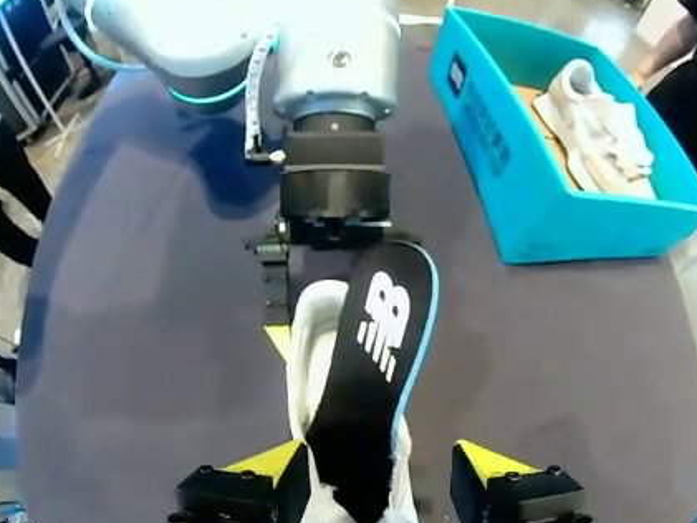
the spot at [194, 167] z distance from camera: 426 mm
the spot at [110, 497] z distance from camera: 240 mm
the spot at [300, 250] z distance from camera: 366 mm
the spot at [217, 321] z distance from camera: 331 mm
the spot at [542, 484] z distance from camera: 67 mm
